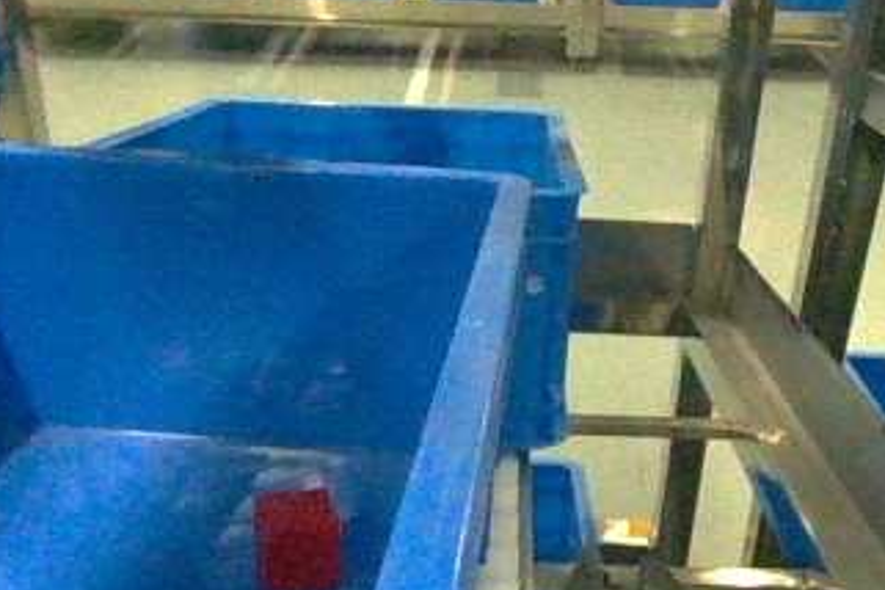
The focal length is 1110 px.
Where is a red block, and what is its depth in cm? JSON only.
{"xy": [293, 522], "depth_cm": 50.7}
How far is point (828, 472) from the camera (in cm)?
69.4
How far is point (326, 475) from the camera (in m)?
0.621
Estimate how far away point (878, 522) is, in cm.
62.0
